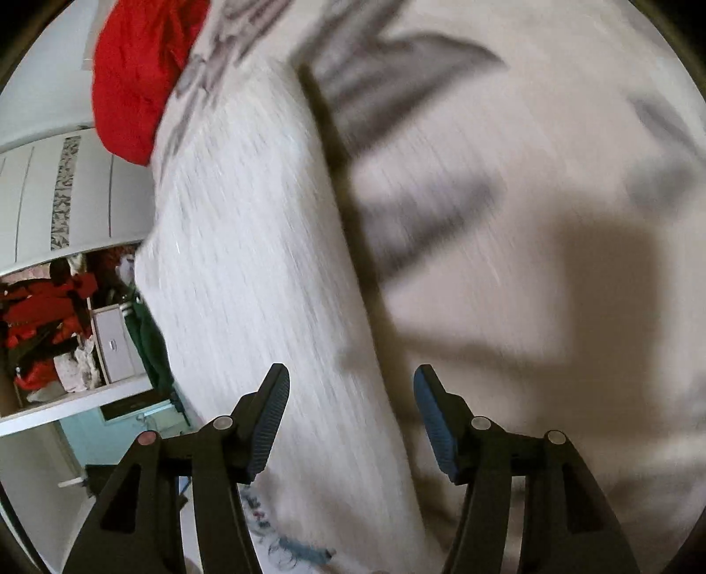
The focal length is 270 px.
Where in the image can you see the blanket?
(508, 221)

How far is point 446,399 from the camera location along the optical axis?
8.8 cm

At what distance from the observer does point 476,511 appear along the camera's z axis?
0.140 ft

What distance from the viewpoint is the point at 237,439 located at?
0.071 meters

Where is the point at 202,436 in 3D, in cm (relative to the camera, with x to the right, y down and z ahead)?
(-4.5, 4.1, 6.7)

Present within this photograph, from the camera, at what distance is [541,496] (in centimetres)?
4.5

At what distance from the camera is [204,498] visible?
4.5 cm

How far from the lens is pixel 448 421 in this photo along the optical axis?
0.252ft

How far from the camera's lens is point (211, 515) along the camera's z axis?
0.041 metres

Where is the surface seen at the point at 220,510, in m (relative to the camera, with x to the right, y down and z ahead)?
(-0.030, 0.048, 0.043)

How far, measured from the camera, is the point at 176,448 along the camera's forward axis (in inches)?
2.36
